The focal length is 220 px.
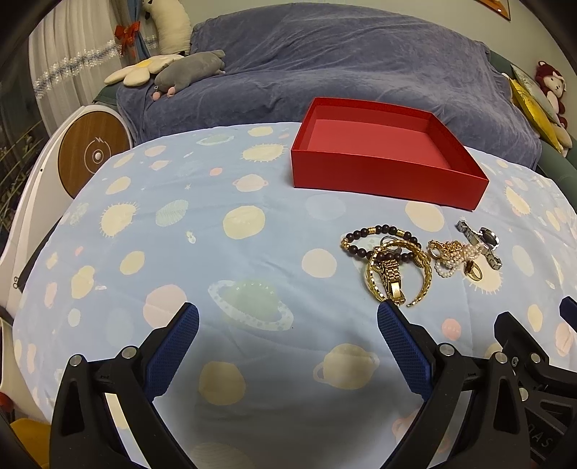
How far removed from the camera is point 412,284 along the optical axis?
0.548 ft

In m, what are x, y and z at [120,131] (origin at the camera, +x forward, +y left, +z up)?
(0.768, 0.843, 0.551)

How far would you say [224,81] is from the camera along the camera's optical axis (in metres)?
0.787

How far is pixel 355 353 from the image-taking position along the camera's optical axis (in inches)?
5.40

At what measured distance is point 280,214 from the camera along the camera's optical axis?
0.229m

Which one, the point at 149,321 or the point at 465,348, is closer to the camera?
the point at 465,348

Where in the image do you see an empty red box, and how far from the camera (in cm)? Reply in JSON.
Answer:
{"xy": [382, 173], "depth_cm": 21.6}

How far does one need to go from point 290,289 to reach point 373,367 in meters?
0.088

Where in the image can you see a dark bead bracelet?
(355, 249)

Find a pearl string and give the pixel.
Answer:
[454,260]

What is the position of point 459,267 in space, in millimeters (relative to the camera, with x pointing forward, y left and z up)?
(172, -166, -24)

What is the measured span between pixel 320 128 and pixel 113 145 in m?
1.022

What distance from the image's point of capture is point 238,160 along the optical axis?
30.9 centimetres

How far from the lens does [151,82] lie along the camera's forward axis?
788 mm

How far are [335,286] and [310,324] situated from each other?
0.037 meters

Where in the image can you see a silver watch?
(483, 242)

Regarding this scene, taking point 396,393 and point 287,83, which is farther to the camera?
point 287,83

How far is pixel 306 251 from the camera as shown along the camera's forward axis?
0.197 meters

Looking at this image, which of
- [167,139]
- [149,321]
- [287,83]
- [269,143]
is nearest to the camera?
[149,321]

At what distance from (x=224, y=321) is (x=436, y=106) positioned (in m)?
0.986

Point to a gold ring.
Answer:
(474,274)

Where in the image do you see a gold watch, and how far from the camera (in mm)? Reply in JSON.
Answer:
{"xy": [391, 280], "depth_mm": 162}

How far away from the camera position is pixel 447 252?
17.0 cm
